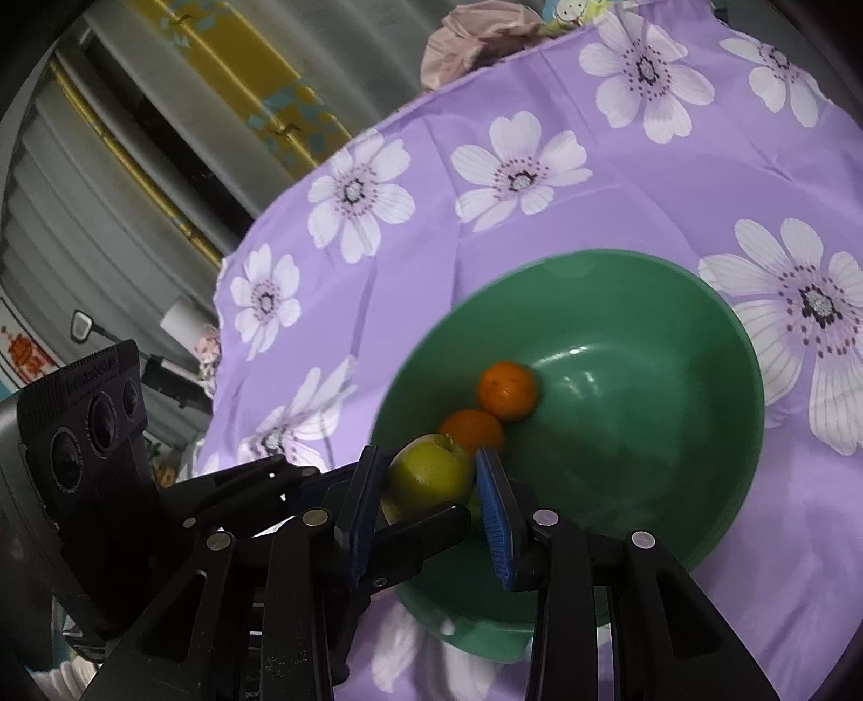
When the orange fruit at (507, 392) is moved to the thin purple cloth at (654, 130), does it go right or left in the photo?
Right.
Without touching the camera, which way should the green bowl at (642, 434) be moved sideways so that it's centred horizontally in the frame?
Left.
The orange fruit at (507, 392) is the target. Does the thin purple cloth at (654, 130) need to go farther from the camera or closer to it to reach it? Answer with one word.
Closer.
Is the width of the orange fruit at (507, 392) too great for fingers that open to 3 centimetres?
Yes.
